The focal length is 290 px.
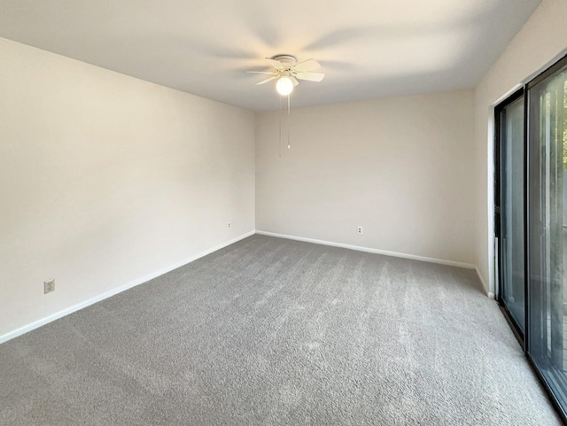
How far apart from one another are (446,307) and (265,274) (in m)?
2.06

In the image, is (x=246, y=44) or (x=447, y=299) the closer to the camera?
(x=246, y=44)

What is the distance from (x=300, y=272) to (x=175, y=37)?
2865 millimetres

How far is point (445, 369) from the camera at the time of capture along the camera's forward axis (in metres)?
1.98

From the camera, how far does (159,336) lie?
237 centimetres

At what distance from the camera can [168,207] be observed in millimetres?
3828

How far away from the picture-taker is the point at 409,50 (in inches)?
97.9

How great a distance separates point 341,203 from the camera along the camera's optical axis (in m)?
4.84

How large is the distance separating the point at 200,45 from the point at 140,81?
1.37m

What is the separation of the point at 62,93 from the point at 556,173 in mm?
3861

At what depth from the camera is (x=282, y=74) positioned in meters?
2.75

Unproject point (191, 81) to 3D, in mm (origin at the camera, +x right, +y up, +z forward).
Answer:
(-1091, 1560, 3412)

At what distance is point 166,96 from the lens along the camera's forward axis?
12.0ft

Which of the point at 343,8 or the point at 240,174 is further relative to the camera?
the point at 240,174

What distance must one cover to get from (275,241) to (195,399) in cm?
359

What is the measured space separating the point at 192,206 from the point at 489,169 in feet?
12.2

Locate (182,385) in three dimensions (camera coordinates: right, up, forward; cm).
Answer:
(-65, -111, 185)

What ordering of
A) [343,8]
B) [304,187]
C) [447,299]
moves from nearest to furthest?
1. [343,8]
2. [447,299]
3. [304,187]

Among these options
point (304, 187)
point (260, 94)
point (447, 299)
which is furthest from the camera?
point (304, 187)

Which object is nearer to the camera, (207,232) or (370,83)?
(370,83)

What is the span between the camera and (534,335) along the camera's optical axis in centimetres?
204

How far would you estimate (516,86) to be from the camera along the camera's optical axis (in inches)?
87.6

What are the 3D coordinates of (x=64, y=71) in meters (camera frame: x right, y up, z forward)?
(-2.00, 1.29, 2.61)
